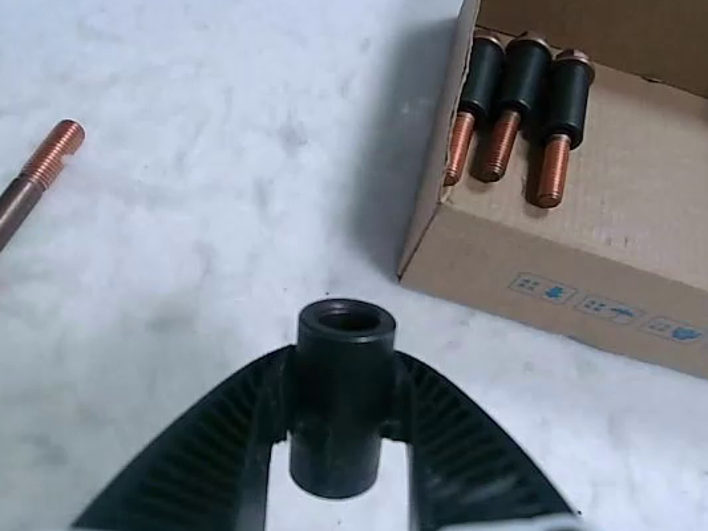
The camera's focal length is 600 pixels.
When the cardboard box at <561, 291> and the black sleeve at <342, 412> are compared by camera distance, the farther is the cardboard box.
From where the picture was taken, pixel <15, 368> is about 7 inches away.
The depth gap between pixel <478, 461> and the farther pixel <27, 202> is 4 inches.
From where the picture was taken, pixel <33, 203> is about 8 inches away.
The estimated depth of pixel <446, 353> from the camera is 8 inches.
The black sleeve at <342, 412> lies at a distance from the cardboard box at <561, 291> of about 4 inches.
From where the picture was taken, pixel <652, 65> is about 11 inches away.
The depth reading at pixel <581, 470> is 7 inches.
